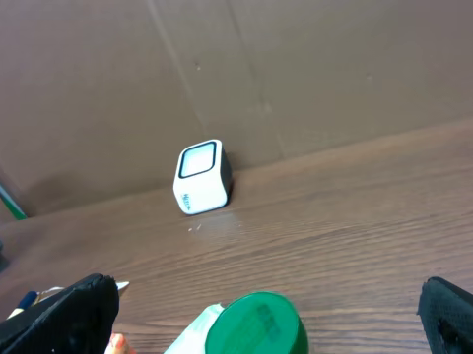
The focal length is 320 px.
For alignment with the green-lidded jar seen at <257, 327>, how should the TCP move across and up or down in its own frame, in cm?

Move the gripper 0.8 centimeters left and 10.6 centimeters down.

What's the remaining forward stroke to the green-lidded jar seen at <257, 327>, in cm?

7.6 centimeters or so.

